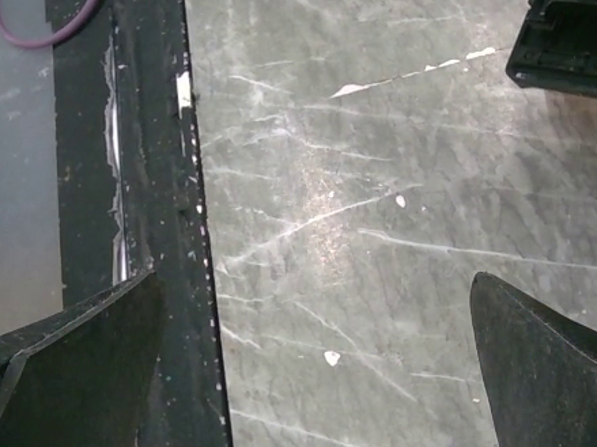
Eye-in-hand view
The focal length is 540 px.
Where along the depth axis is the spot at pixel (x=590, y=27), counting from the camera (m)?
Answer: 0.208 m
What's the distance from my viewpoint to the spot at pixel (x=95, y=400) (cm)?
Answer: 11.2 cm
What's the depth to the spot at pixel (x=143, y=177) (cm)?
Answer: 39.9 cm
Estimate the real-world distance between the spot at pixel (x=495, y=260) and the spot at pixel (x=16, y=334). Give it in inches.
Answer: 10.5 in
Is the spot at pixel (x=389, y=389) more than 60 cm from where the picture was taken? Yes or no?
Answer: No
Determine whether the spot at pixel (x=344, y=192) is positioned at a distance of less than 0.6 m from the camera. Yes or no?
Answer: Yes
